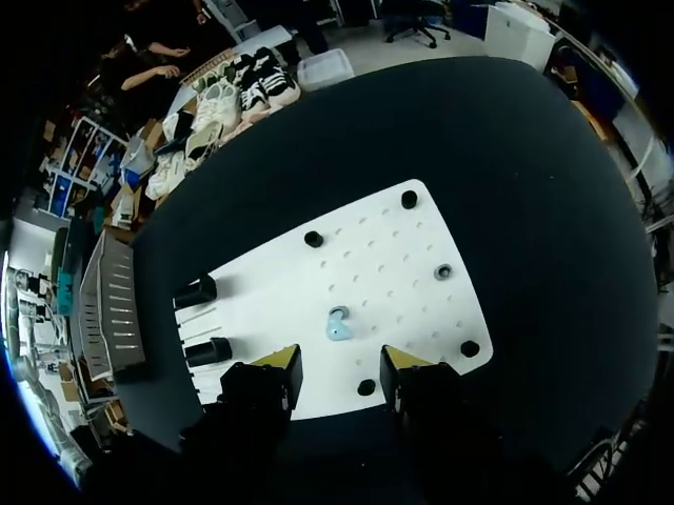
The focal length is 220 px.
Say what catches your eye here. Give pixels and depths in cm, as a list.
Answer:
- board (358, 275): 16.6 cm

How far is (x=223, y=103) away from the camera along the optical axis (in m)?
0.552

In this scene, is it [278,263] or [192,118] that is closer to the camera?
[278,263]

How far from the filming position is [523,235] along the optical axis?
144mm

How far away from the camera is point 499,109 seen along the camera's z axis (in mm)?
165

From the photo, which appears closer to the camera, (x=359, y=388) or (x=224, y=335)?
(x=359, y=388)

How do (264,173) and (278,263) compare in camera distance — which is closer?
(278,263)

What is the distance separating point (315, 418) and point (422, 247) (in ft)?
0.561

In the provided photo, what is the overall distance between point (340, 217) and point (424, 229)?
0.067 metres

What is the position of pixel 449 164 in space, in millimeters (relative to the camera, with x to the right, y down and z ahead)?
(98, -91, 171)

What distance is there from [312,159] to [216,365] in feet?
0.766

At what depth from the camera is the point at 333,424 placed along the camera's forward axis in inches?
6.20

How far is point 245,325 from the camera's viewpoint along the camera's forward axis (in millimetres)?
183

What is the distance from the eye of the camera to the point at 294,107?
23.2cm

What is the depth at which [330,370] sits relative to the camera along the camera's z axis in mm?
159

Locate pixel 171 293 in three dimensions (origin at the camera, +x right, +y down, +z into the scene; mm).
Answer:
(-226, 38, 230)

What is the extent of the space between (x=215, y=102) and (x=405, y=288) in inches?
34.25

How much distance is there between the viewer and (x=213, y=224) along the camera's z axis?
0.225 m
